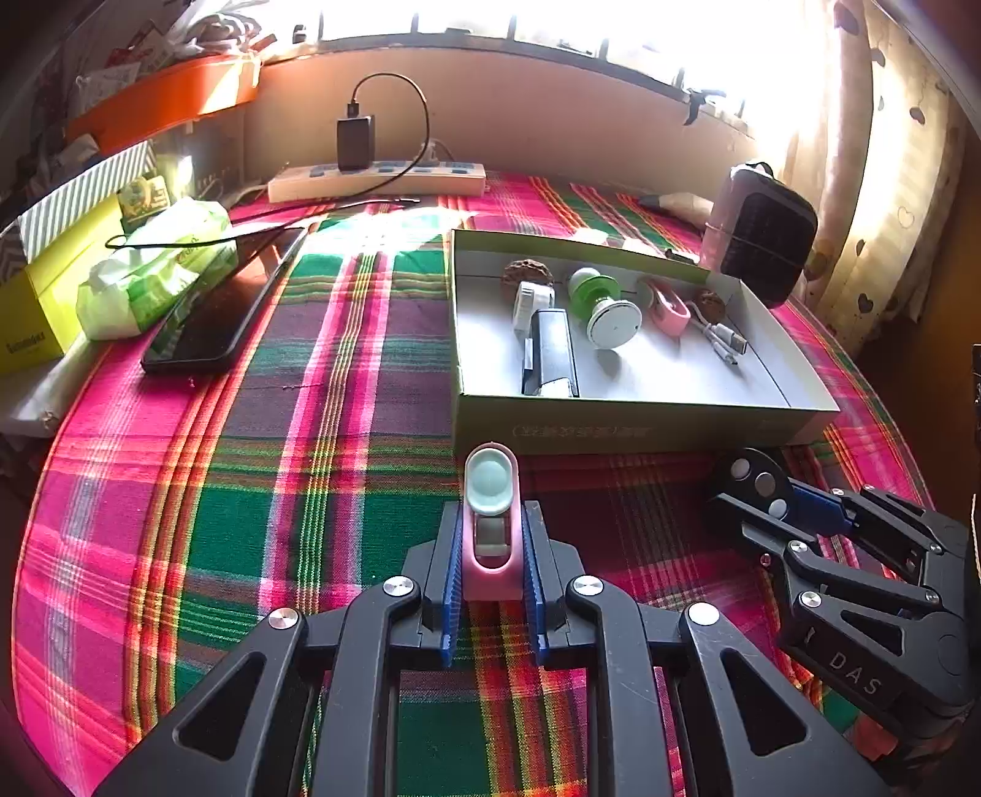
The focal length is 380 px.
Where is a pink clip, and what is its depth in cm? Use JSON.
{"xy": [495, 577], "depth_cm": 9.9}
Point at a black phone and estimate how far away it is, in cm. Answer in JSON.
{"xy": [202, 333], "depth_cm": 17.8}
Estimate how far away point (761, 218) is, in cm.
23.8
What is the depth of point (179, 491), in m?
0.12
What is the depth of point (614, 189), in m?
0.50
